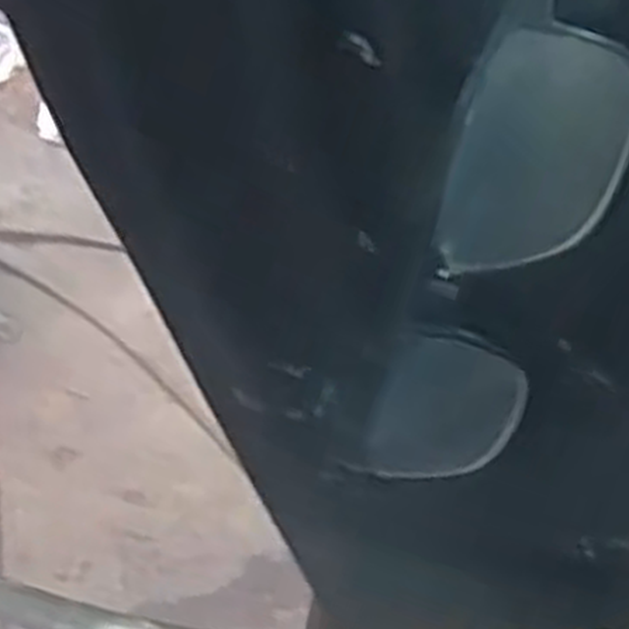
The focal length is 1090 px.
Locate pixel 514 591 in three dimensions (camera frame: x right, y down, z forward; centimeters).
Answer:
(6.4, 8.9, 33.8)

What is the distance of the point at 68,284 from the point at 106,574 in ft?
1.862

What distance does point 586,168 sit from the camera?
23.0 centimetres

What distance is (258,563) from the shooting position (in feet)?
5.711

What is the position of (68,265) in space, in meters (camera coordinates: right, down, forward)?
(-0.436, -0.080, 2.021)

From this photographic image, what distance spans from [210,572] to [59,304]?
1.811 feet

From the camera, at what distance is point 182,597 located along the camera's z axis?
1678 millimetres

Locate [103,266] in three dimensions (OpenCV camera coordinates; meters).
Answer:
(-0.376, -0.079, 2.028)

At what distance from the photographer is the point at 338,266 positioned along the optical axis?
301mm

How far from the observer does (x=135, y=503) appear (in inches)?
68.97

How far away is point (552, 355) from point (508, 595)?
0.359ft

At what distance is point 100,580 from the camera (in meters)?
1.653

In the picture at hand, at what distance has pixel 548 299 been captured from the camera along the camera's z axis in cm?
25.5

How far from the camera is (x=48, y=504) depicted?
1707 mm

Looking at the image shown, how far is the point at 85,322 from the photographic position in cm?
193.8

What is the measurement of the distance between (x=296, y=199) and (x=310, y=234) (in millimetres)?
10
